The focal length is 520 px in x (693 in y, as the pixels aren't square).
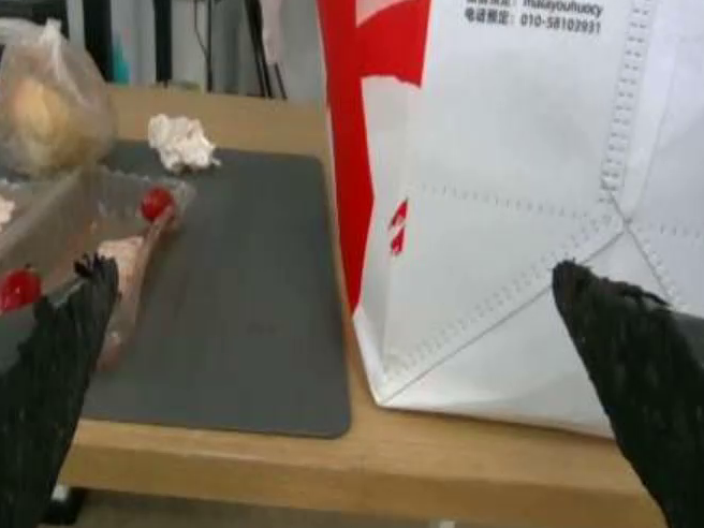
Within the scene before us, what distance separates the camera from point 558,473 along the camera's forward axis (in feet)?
0.887

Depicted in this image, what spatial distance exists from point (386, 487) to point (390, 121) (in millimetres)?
136

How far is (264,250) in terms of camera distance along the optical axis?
42.0 centimetres

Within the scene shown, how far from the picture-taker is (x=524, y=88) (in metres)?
0.249

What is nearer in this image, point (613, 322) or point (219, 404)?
point (613, 322)

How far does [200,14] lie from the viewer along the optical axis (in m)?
1.937

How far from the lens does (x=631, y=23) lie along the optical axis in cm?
23.9

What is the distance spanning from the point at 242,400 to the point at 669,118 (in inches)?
8.91

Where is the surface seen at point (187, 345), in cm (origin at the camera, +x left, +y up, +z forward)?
(10.2, -3.7, 31.1)

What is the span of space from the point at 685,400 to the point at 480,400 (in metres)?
0.190

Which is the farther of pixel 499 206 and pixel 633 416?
pixel 499 206

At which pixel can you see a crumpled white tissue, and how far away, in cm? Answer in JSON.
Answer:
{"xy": [180, 143], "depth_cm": 54.0}

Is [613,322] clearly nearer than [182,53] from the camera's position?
Yes

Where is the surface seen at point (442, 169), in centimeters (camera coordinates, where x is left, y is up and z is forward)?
(-4.3, 3.5, 26.2)

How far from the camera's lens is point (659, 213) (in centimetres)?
25.2

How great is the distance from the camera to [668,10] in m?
0.236

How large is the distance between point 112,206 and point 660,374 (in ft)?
1.423

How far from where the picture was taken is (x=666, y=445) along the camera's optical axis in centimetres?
9.7
